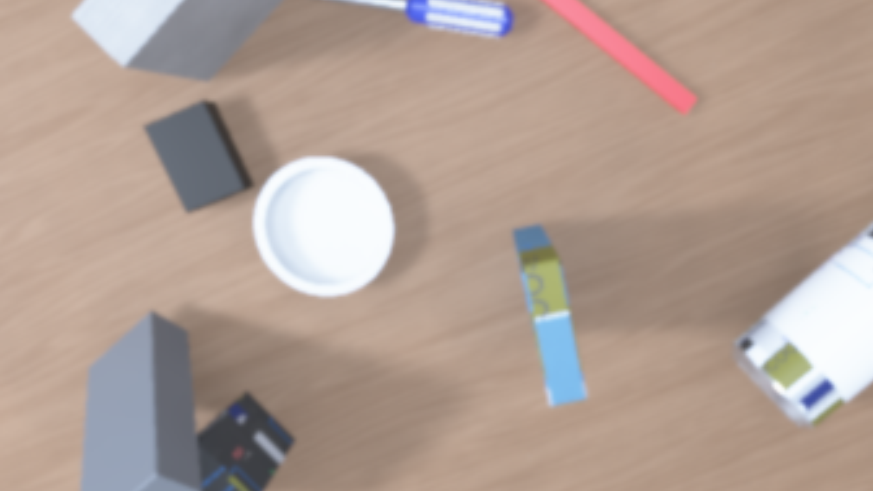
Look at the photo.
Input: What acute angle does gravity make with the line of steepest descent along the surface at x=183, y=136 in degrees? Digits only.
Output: 90
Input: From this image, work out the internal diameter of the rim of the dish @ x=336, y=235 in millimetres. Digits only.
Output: 56
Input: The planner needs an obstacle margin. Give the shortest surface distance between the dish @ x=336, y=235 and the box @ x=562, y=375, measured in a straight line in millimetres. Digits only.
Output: 57
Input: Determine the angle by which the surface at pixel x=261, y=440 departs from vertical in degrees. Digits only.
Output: 0
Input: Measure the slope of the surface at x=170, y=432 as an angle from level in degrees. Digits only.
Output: 90
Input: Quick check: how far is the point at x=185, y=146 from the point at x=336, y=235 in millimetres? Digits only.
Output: 77
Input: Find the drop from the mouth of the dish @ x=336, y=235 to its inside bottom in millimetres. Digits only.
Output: 11
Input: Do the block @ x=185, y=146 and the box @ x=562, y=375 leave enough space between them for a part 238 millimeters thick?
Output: No.
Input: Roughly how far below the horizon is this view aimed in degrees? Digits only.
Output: 80
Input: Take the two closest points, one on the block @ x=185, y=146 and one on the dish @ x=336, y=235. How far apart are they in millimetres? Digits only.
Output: 7
